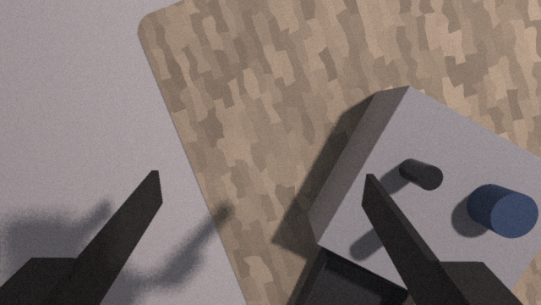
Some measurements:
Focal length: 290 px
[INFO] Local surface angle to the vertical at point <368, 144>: 0 degrees
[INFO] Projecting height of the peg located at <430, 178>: 1.2 in
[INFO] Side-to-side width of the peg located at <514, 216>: 1.3 in
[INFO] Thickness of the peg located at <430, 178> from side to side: 0.7 in
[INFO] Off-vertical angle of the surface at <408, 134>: 90 degrees
